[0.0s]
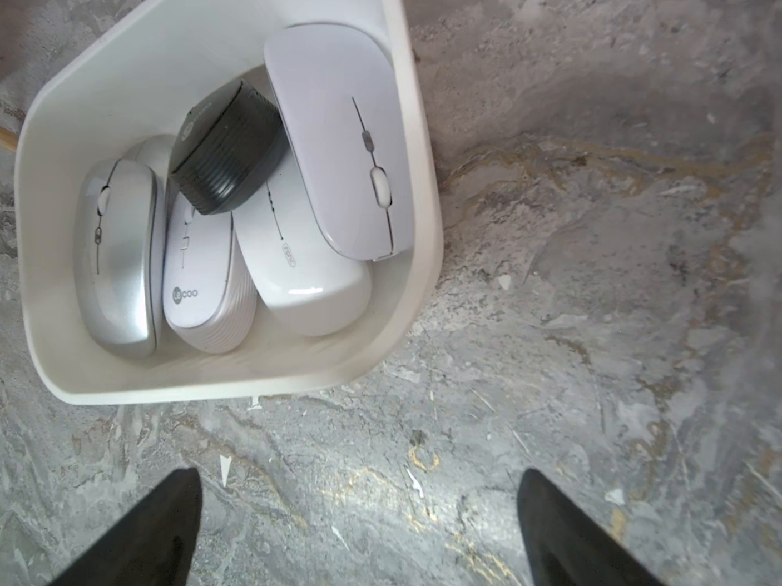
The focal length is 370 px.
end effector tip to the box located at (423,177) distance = 8 centimeters.
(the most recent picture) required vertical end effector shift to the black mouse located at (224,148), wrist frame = Up: 6 centimeters.
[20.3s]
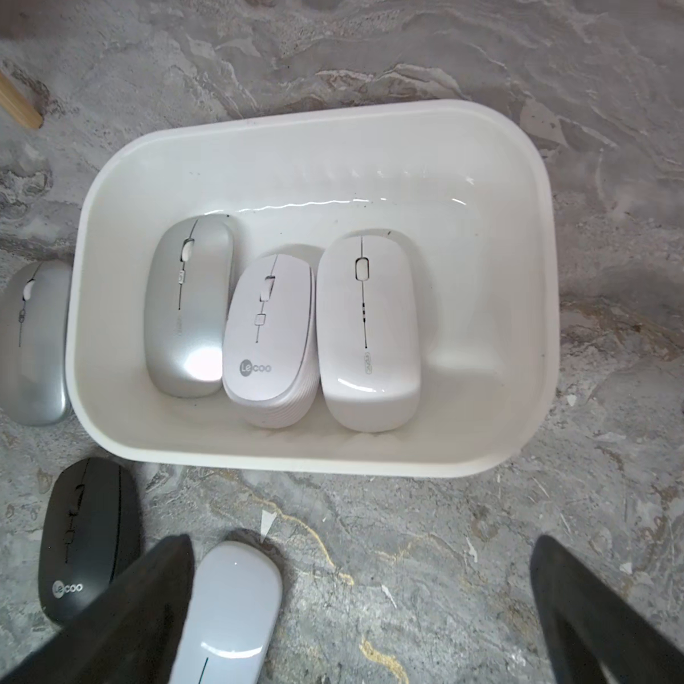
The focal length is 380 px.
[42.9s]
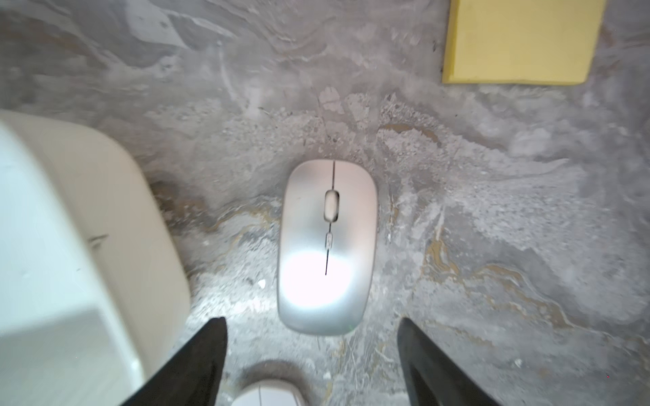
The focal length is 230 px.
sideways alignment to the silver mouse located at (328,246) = Right: 1 centimeter.
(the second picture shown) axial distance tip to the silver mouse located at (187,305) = 16 centimeters.
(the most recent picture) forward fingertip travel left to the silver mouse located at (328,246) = 5 centimeters.
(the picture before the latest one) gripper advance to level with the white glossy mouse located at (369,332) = 13 centimeters.
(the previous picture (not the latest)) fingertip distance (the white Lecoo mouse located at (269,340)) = 15 centimeters.
